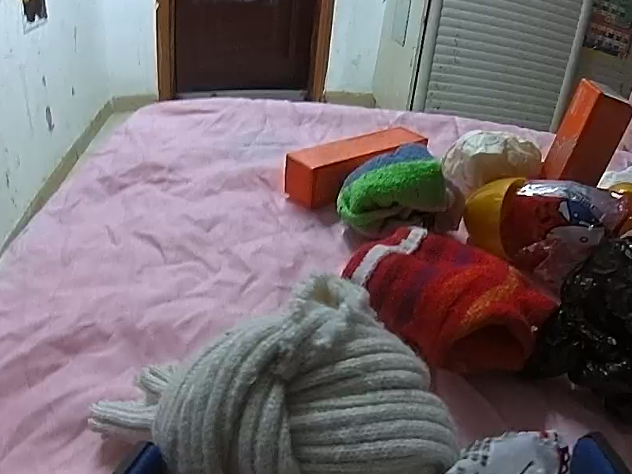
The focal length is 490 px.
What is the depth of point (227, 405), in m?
0.100
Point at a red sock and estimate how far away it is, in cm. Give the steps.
Position in the image: (451, 300)
Opposite edges: (372, 241), (529, 358)
Span in the image = √((529 - 372)² + (358 - 241)²) = 196 px
Actual span ≈ 6.9 cm
Depth = focal length × actual span / span in the image = 490 × 6.9 / 196 = 17.2 cm
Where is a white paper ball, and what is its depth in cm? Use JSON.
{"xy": [491, 157], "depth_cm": 23.8}
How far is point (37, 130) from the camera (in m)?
1.409
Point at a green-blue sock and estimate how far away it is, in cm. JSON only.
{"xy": [396, 189], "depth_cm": 21.9}
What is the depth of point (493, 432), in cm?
16.1
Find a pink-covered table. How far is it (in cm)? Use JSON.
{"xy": [174, 260], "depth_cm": 20.7}
